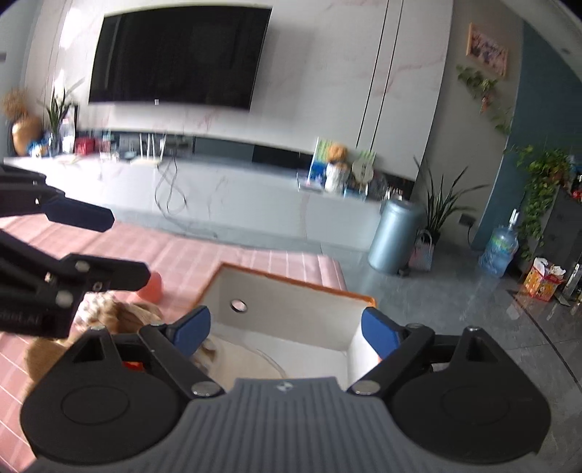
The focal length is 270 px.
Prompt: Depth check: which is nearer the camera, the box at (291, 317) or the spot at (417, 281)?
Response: box at (291, 317)

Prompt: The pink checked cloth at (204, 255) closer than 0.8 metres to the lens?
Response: Yes.

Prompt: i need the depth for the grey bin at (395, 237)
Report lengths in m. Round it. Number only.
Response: 1.40

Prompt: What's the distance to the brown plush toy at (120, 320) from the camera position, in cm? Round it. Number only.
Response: 33

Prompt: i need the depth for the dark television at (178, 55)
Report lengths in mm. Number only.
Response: 1268

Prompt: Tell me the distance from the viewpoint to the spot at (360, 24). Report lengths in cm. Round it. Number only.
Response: 124

